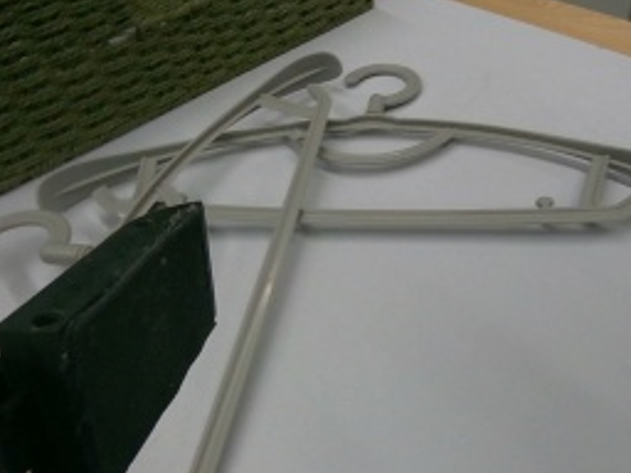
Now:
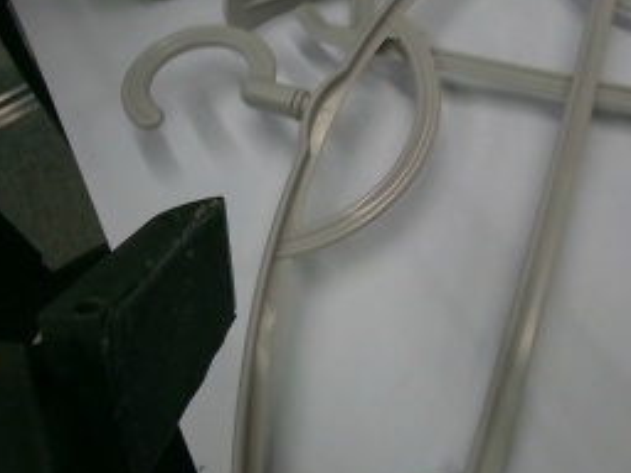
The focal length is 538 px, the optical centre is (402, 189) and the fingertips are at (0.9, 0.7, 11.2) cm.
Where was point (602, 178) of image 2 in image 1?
[308, 272]
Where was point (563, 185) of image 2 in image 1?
[276, 281]
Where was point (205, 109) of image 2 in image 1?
[18, 273]
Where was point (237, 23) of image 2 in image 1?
[49, 207]
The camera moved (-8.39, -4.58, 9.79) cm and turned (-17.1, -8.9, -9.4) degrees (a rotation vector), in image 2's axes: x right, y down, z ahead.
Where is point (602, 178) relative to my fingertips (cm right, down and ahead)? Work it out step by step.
In image 1: (308, 272)
Lens distortion: small
With the camera's turn undone = (308, 272) rotated by (17.1, 8.9, 9.4) degrees = (394, 101)
Parallax in x = 394 − 602 = -208 px
Pixels from centre = 394 − 402 = -8 px
Depth = (focal length × move right − pixels from centre × move ahead) / parallax = (538 × (-8.39) − (-8) × 9.79) / (-208) = (-4513.82 − (-78.32)) / (-208) = -4435.5 / (-208) = 21.3 cm
Right of the camera = (x − centre x) × depth / focal length = (602 − 402) × 21.3 / 538 = 7.9 cm
Down from the camera = (y − centre y) × depth / focal length = (178 − 189) × 21.3 / 538 = -0.4 cm
Offset = (right, down, depth) − fingertips = (7.9, -0.4, 21.3) − (0.9, 0.7, 11.2) = (7.0, -1.1, 10.1) cm
Between the fingers? no
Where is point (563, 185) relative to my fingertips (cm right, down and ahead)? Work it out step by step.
In image 1: (276, 281)
Lens distortion: small
With the camera's turn undone = (276, 281) rotated by (17.1, 8.9, 9.4) degrees = (362, 105)
Parallax in x = 362 − 563 = -201 px
Pixels from centre = 362 − 402 = -40 px
Depth = (focal length × move right − pixels from centre × move ahead) / parallax = (538 × (-8.39) − (-40) × 9.79) / (-201) = (-4513.82 − (-391.6)) / (-201) = -4122.22 / (-201) = 20.5 cm
Right of the camera = (x − centre x) × depth / focal length = (563 − 402) × 20.5 / 538 = 6.1 cm
Down from the camera = (y − centre y) × depth / focal length = (185 − 189) × 20.5 / 538 = -0.2 cm
Offset = (right, down, depth) − fingertips = (6.1, -0.2, 20.5) − (0.9, 0.7, 11.2) = (5.2, -0.9, 9.3) cm
Between the fingers? no
